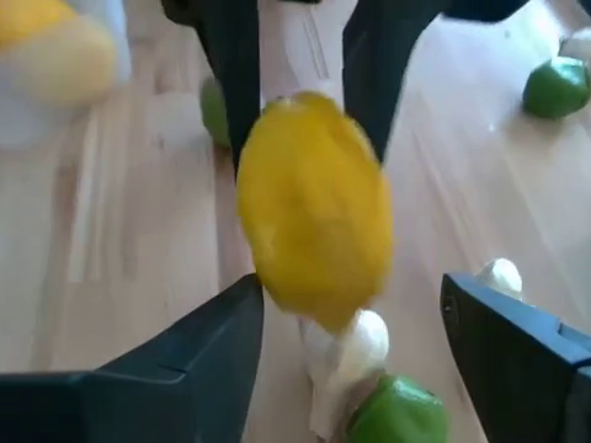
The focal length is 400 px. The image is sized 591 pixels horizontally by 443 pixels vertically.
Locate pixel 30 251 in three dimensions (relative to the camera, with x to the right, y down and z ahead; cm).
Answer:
(-15.8, 1.8, 24.7)

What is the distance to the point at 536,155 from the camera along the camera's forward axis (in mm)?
306

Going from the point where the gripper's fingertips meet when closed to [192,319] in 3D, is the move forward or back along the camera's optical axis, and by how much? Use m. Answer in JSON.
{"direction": "back", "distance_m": 0.032}

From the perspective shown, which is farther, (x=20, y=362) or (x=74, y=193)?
(x=74, y=193)

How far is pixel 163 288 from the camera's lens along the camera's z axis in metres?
0.239

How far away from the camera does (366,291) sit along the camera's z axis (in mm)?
113

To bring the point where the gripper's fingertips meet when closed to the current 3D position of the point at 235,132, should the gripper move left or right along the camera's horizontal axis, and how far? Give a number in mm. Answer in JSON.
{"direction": "left", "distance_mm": 35}

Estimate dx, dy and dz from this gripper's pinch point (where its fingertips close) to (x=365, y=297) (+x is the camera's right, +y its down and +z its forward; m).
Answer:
(0.002, 0.003, 0.006)

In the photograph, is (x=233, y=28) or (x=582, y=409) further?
(x=233, y=28)

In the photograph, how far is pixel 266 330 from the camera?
22.9 cm

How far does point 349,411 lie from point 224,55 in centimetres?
16.6

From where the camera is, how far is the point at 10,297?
0.233 metres

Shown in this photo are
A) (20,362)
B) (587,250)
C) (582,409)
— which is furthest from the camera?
(587,250)

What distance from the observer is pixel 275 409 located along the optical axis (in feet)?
0.684

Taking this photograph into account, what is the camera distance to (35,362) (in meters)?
0.216

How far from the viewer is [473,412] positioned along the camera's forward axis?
21.0 cm

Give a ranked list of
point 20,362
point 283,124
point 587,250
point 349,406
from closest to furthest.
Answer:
1. point 283,124
2. point 349,406
3. point 20,362
4. point 587,250

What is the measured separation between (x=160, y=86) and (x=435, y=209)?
23.2 centimetres

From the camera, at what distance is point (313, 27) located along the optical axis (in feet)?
1.224

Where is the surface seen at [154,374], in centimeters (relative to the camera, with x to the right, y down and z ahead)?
(-2.0, 2.1, 5.7)

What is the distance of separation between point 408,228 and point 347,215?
17.3 centimetres

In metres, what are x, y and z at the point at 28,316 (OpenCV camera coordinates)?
(-0.146, 0.052, 0.228)

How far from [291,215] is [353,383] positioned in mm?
117

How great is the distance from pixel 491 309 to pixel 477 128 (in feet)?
0.915

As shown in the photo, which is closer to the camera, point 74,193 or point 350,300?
point 350,300

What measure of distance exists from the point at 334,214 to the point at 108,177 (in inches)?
8.70

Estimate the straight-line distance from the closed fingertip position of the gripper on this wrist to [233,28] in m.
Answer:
0.080
